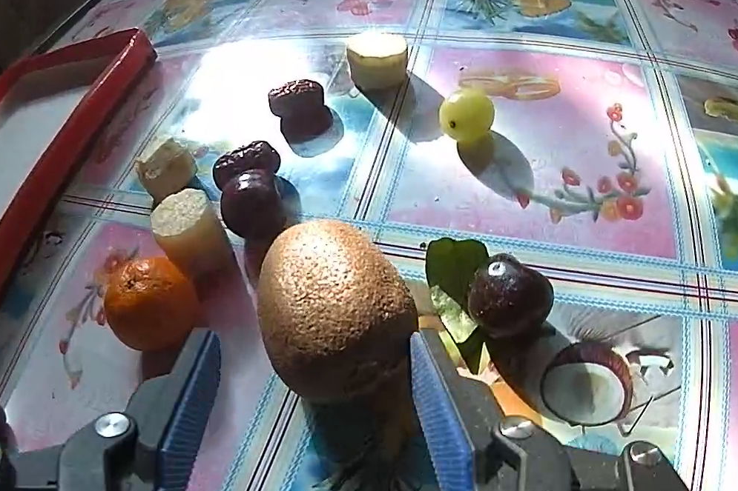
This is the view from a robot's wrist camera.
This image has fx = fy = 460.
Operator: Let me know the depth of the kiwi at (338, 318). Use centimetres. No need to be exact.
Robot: 12 centimetres.
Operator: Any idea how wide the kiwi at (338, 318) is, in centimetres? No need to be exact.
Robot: Close to 4 centimetres.
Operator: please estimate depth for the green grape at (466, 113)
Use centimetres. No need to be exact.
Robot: Approximately 18 centimetres.
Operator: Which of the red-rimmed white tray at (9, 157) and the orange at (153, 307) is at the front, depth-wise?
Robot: The orange is closer to the camera.
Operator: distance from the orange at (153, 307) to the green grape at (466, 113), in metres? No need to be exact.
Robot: 0.15 metres or so.
